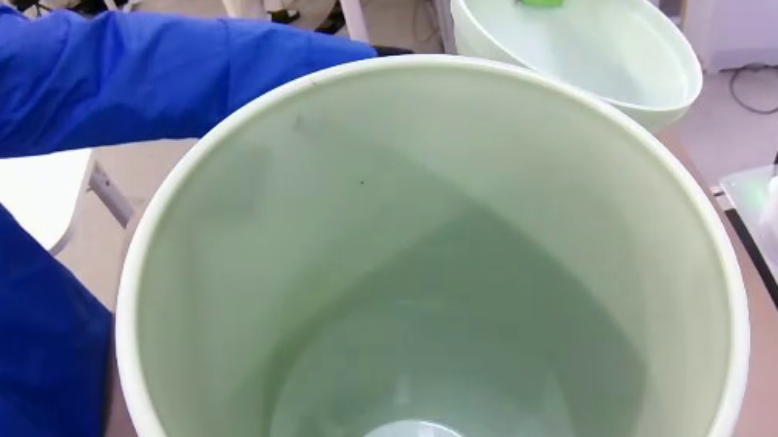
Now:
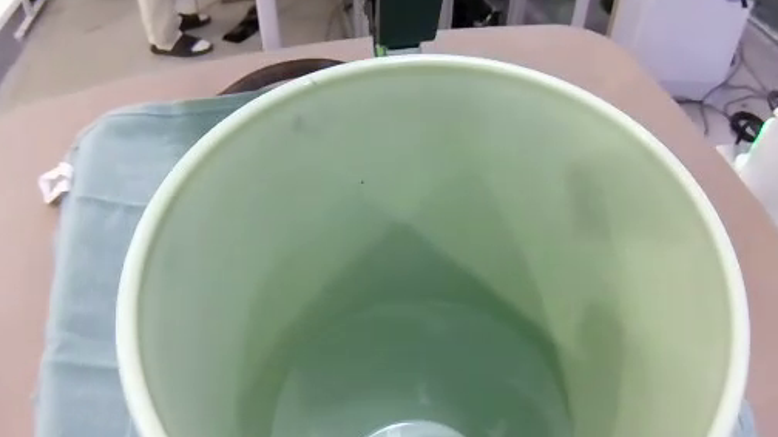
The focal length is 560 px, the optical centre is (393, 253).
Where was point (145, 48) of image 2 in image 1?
hidden
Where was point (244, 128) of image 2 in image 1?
on the gripper
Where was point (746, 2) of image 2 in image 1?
out of view
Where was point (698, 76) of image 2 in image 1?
[772, 43]
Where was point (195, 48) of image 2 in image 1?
hidden
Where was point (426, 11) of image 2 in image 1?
hidden
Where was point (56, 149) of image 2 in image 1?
hidden
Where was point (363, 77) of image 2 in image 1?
moved
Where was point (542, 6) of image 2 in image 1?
out of view
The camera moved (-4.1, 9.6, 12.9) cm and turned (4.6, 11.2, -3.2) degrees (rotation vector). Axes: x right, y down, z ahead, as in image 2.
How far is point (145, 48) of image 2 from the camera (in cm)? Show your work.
Match in image 1: hidden, so can't triangulate
Depth by eye ≈ 241.2 cm
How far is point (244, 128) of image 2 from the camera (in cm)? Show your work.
Match in image 1: it moves with the camera, so can't triangulate
Depth by eye ≈ 10.1 cm
